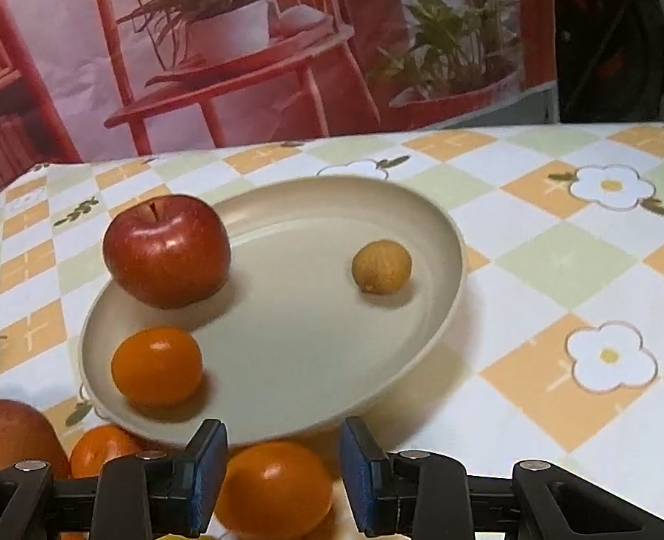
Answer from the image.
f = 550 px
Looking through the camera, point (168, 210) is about 10.9 inches away.
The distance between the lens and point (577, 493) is 3.2 inches.
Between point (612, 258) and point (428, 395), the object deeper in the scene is point (612, 258).
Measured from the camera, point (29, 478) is 3.1 inches away.
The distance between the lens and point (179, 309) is 11.8 inches.
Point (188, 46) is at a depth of 33.1 inches.
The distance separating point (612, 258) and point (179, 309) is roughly 9.3 inches.
